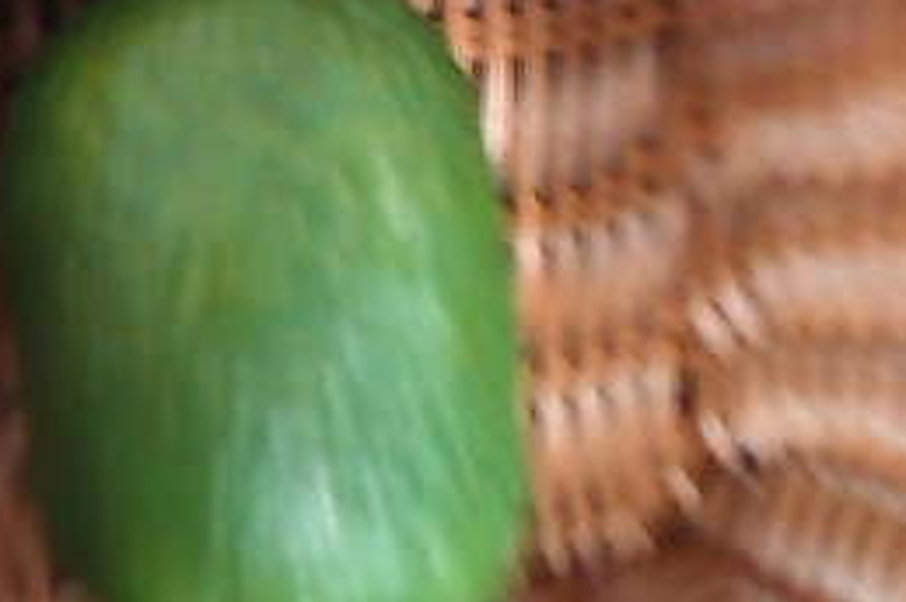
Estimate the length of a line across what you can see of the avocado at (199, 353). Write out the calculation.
True size ≈ 5.3 cm
Edges: (24, 378), (516, 310)
Size in the image = √((516 − 24)² + (378 − 310)²) = 497 px
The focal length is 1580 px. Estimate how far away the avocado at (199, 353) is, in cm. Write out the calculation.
Distance from the camera = focal length × true size / size in the image = 1580 × 5.3 / 497 = 16.8 cm
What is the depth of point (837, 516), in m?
0.198
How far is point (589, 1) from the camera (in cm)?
21.4
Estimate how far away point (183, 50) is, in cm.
15.8
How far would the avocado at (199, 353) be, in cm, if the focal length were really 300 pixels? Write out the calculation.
Distance from the camera = focal length × true size / size in the image = 300 × 5.3 / 497 = 3.2 cm
